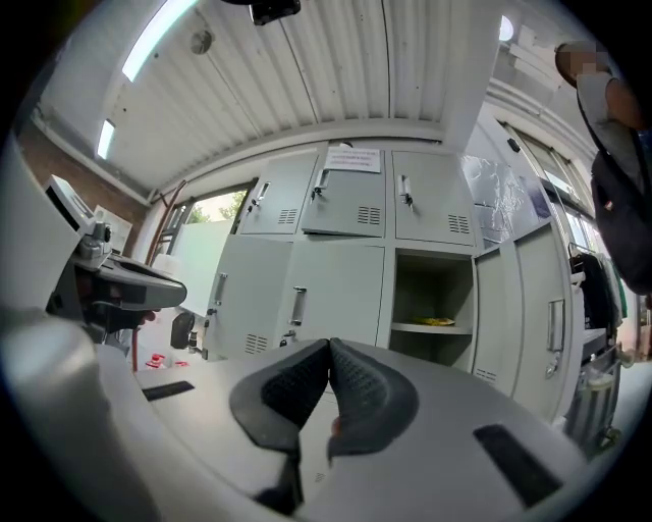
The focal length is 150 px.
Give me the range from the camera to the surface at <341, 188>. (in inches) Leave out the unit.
20.1
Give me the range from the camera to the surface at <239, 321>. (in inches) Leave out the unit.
17.2
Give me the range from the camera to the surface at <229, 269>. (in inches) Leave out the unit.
18.9
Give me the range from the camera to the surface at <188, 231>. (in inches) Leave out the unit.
82.7
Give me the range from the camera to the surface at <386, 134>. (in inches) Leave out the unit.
47.3
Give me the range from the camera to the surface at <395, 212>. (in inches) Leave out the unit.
18.1
